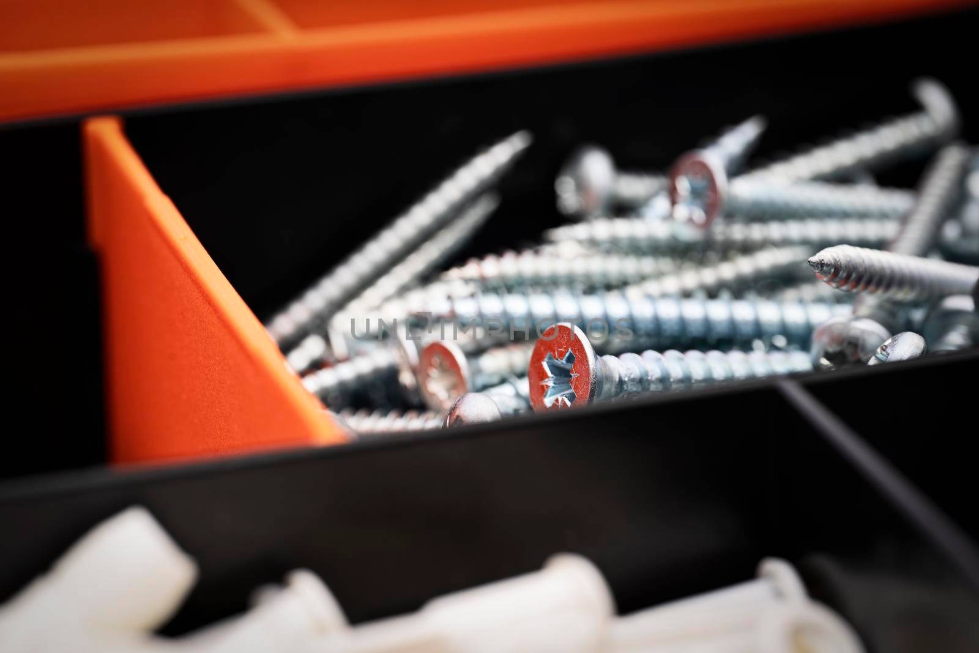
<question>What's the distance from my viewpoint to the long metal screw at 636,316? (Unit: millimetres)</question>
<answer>Roughly 133 mm</answer>
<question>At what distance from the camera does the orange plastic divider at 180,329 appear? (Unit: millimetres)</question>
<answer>Roughly 122 mm</answer>
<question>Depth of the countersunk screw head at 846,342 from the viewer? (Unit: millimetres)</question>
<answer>Roughly 125 mm</answer>
